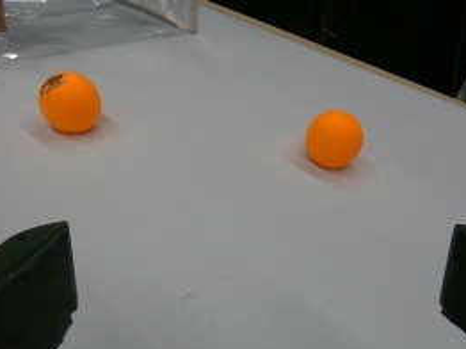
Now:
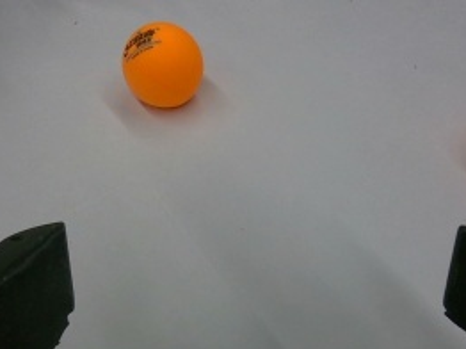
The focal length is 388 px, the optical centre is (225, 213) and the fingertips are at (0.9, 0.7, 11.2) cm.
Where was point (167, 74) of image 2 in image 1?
[73, 103]
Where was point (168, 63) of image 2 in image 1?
[74, 97]
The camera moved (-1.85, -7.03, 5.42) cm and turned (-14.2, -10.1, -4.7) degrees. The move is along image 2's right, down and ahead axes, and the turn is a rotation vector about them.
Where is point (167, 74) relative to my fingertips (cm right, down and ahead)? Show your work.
In image 1: (73, 103)
Lens distortion: small
With the camera's turn undone = (73, 103) rotated by (14.2, 10.1, 4.7) degrees = (150, -13)
Parallax in y = -13 - 74 = -87 px
Pixels from centre = -13 - 213 = -226 px
Depth = (focal length × move down - pixels from centre × move ahead) / parallax = (388 × (-7.03) - (-226) × 5.42) / (-87) = (-2727.64 - (-1224.92)) / (-87) = -1502.72 / (-87) = 17.3 cm
Right of the camera = (x - centre x) × depth / focal length = (167 - 225) × 17.3 / 388 = -2.6 cm
Down from the camera = (y - centre y) × depth / focal length = (74 - 213) × 17.3 / 388 = -6.2 cm
From the fingertips = (right, down, depth) - fingertips = (-2.6, -6.2, 17.3) - (0.9, 0.7, 11.2) = (-3.5, -6.9, 6.1) cm
Would the fingertips close on that exact spot? no
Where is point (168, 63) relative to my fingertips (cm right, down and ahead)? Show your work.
In image 1: (74, 97)
Lens distortion: small
With the camera's turn undone = (74, 97) rotated by (14.2, 10.1, 4.7) degrees = (151, -20)
Parallax in y = -20 - 63 = -83 px
Pixels from centre = -20 - 213 = -233 px
Depth = (focal length × move down - pixels from centre × move ahead) / parallax = (388 × (-7.03) - (-233) × 5.42) / (-83) = (-2727.64 - (-1262.86)) / (-83) = -1464.78 / (-83) = 17.6 cm
Right of the camera = (x - centre x) × depth / focal length = (168 - 225) × 17.6 / 388 = -2.6 cm
Down from the camera = (y - centre y) × depth / focal length = (63 - 213) × 17.6 / 388 = -6.8 cm
From the fingertips = (right, down, depth) - fingertips = (-2.6, -6.8, 17.6) - (0.9, 0.7, 11.2) = (-3.5, -7.5, 6.4) cm
Would the fingertips close on that exact spot? no
